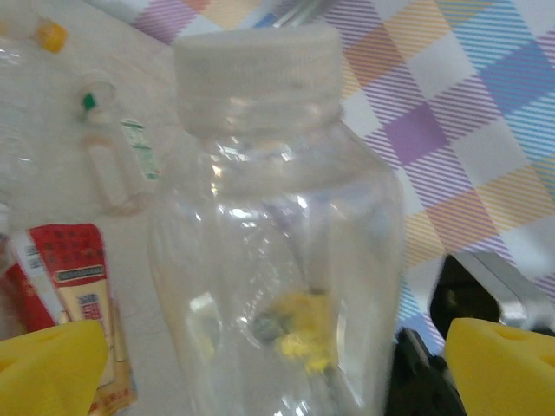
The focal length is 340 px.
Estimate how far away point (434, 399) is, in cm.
16.1
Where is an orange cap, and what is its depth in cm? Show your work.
Pixel: (50, 34)
Edges: (45, 49), (57, 23)
Span in the image = √((57 - 45)² + (49 - 23)²) = 29 px
True span ≈ 3.0 cm
Depth = focal length · true span / span in the image = 340 · 3.0 / 29 = 35.2 cm
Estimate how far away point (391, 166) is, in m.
0.648
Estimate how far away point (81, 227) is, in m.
0.259
